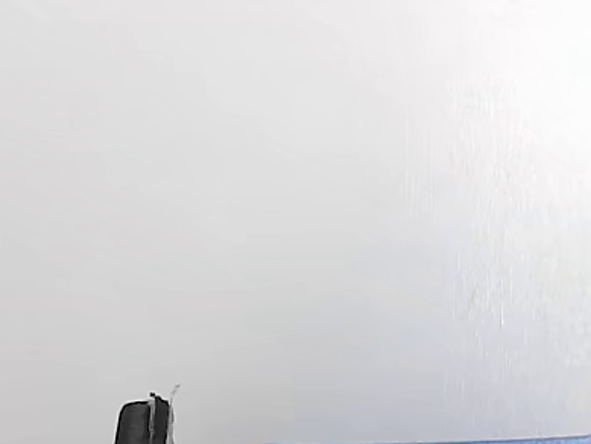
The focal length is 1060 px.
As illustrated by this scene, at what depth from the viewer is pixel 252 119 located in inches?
7.46

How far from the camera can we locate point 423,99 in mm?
189

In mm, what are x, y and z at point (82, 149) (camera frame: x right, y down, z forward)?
(-39, -13, 190)

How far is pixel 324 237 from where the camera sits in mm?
183

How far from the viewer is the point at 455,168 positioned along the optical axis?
18.5 centimetres

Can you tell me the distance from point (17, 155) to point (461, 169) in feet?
0.267

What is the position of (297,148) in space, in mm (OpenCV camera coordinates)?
(0, -13, 187)

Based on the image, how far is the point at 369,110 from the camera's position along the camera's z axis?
18.9 cm

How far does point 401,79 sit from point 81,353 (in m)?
0.076

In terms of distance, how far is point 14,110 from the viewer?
0.632ft

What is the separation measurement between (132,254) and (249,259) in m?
0.021

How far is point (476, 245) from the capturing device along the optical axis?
18.1 cm

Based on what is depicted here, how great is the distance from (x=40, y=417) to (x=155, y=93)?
0.063 m

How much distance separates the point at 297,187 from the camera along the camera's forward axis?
0.185m

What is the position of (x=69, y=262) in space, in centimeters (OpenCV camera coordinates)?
(-4.0, 0.7, 18.4)

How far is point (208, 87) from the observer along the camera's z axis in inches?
7.55
